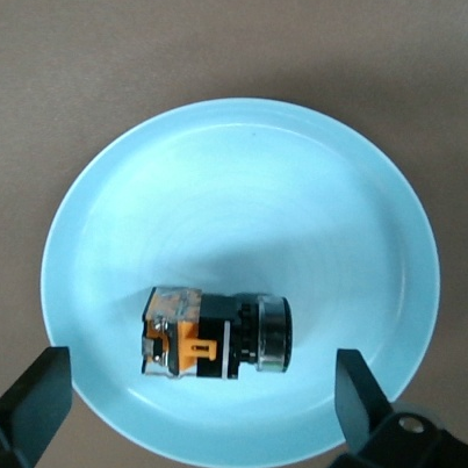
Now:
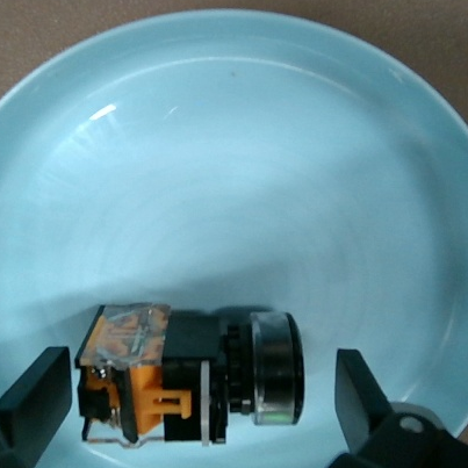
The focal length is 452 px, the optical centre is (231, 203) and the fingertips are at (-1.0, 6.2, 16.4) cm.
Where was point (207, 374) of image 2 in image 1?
[228, 329]
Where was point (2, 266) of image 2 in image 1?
[90, 256]
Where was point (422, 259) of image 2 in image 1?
[378, 266]
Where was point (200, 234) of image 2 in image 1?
[225, 239]
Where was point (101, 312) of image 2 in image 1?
[154, 291]
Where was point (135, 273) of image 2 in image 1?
[178, 265]
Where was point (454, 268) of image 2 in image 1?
[400, 274]
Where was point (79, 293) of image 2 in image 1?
[139, 277]
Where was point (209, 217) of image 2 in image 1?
[232, 228]
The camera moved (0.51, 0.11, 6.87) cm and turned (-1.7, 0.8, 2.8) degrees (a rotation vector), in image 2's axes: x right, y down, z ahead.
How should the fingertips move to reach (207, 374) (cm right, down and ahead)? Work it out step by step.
In image 1: (228, 329)
Lens distortion: small
With the camera's turn undone = (228, 329) rotated by (1.7, -0.8, -2.8) degrees = (228, 315)
Disparity in y = 315 - 374 = -59 px
Pixels from centre = 315 - 203 = 112 px
Depth = (focal length × move down - pixels from centre × move ahead) / disparity = (452 × 0.11 - 112 × 6.87) / (-59) = (49.72 - 769.44) / (-59) = -719.72 / (-59) = 12.2 cm
Right of the camera = (x - centre x) × depth / focal length = (207 - 231) × 12.2 / 452 = -0.6 cm
Down from the camera = (y - centre y) × depth / focal length = (374 - 203) × 12.2 / 452 = 4.6 cm
Offset = (right, down, depth) - fingertips = (-0.6, 4.6, 12.2) - (-1.0, 6.2, 16.4) = (0.4, -1.6, -4.2) cm
Between the fingers? no
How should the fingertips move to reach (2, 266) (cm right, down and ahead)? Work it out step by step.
In image 1: (90, 256)
Lens distortion: small
With the camera's turn undone = (90, 256) rotated by (1.7, -0.8, -2.8) degrees = (86, 250)
Disparity in x = 86 - 2 = 84 px
Pixels from centre = 86 - 231 = -145 px
Depth = (focal length × move right - pixels from centre × move ahead) / disparity = (452 × 0.51 - (-145) × 6.87) / 84 = (230.52 - (-996.15)) / 84 = 1226.67 / 84 = 14.6 cm
Right of the camera = (x - centre x) × depth / focal length = (2 - 231) × 14.6 / 452 = -7.4 cm
Down from the camera = (y - centre y) × depth / focal length = (266 - 203) × 14.6 / 452 = 2.0 cm
Offset = (right, down, depth) - fingertips = (-7.4, 2.0, 14.6) - (-1.0, 6.2, 16.4) = (-6.4, -4.2, -1.8) cm
Between the fingers? no
